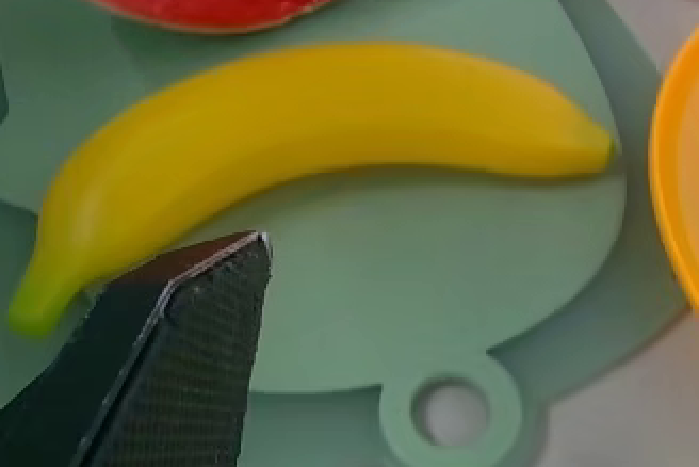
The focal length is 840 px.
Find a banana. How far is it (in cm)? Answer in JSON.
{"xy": [256, 122], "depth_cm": 21.1}
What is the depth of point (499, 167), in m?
0.232
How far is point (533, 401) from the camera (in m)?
0.204
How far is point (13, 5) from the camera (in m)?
0.264
